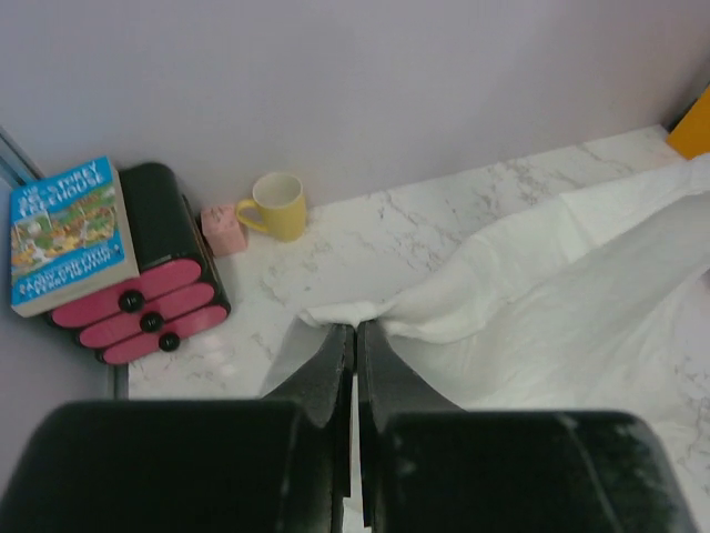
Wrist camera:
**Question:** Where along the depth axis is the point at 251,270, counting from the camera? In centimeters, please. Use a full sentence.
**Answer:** The point at 251,270 has a depth from the camera of 74.1 centimeters.

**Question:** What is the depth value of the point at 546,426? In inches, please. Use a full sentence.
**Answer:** The camera sees the point at 546,426 at a depth of 1.3 inches.

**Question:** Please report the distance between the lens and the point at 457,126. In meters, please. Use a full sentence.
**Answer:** The distance between the lens and the point at 457,126 is 0.757 meters.

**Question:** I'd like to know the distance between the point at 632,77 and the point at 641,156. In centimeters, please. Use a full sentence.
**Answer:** The estimated distance from the point at 641,156 to the point at 632,77 is 16.2 centimeters.

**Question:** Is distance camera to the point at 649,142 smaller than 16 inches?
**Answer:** no

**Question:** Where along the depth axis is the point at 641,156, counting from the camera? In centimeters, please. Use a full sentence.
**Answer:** In this image, the depth of the point at 641,156 is roughly 86.6 centimeters.

